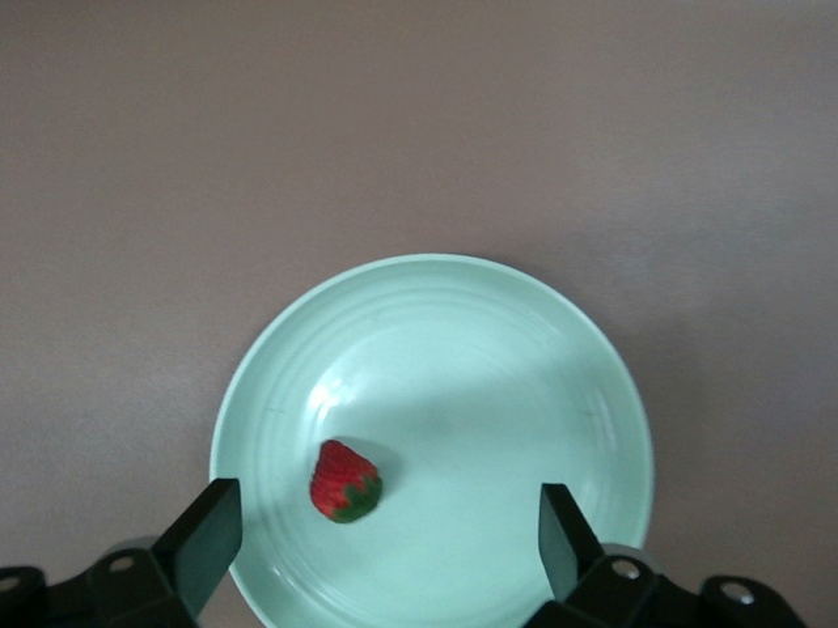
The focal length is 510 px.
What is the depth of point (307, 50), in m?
0.258
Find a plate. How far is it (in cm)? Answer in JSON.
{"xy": [449, 366], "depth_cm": 24.9}
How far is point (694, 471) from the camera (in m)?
0.257
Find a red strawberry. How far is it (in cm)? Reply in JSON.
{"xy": [345, 491], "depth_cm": 21.9}
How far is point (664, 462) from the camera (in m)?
0.257
